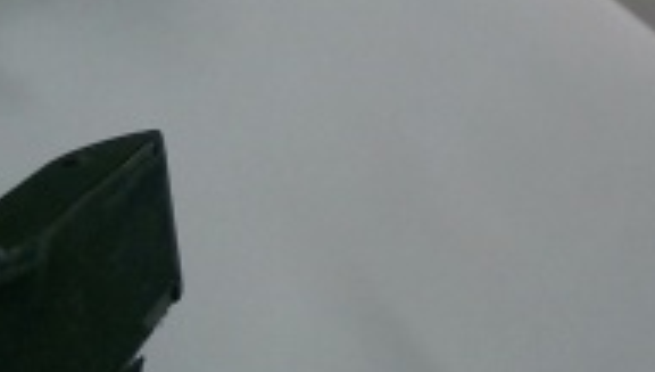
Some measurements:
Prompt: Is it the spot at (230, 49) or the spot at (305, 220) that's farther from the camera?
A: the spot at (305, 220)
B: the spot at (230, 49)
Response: B

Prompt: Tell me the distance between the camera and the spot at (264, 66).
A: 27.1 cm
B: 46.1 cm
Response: A

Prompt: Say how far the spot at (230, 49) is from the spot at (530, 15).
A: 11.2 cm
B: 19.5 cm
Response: A

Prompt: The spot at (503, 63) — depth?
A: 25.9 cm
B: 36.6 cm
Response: A

